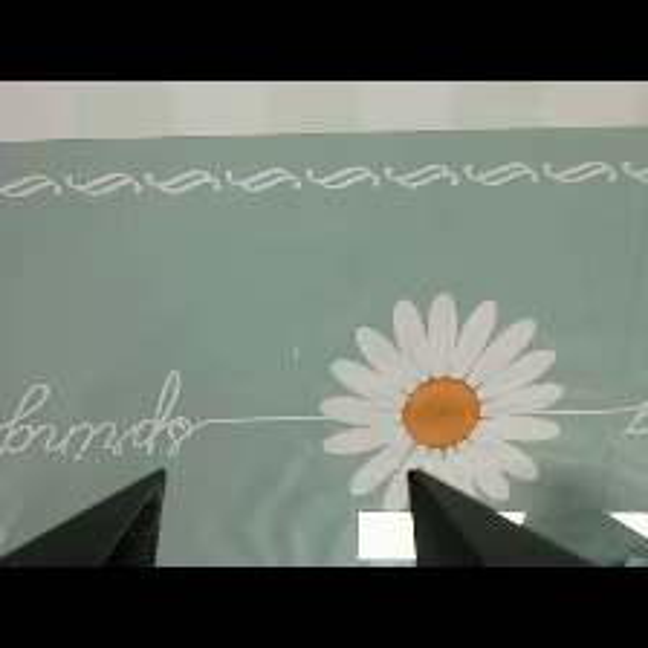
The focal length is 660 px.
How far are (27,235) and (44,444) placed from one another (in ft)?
0.343

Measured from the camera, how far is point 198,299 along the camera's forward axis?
1.030ft

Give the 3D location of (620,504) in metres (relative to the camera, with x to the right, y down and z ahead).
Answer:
(0.181, 0.077, 0.355)

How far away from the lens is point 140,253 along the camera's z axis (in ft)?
1.007

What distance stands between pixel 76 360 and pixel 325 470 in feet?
0.449

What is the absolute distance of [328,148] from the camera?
0.294 m

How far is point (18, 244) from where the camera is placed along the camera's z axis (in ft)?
1.000

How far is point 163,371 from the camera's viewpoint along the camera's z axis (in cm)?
32.5

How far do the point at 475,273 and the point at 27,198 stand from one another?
0.208 metres

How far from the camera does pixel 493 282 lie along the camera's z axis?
12.35 inches

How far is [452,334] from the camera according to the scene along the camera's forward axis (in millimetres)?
321

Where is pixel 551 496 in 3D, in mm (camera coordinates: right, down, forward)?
(143, 72, 352)

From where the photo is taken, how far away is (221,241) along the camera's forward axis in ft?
1.004

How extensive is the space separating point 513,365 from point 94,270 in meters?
0.207

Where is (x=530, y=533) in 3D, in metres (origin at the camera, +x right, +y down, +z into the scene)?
(0.056, 0.039, 0.148)

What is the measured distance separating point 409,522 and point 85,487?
172 millimetres

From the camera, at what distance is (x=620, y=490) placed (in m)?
0.352

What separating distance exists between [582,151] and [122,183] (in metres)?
0.206
